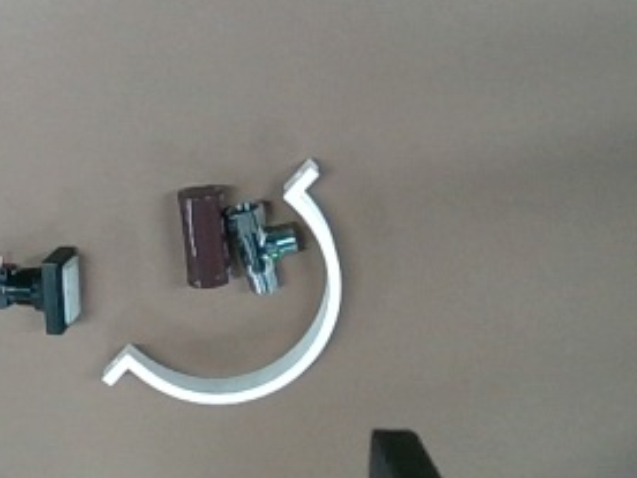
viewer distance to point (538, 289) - 0.617 m
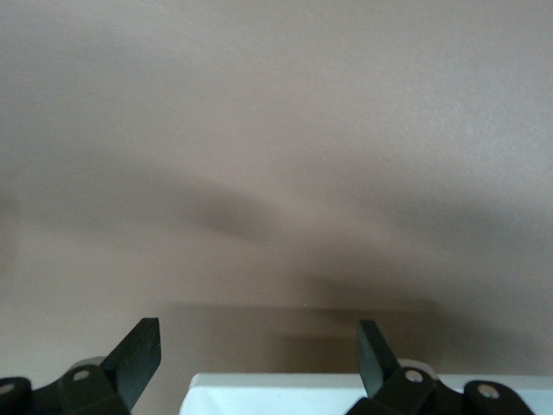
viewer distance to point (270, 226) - 0.263 m
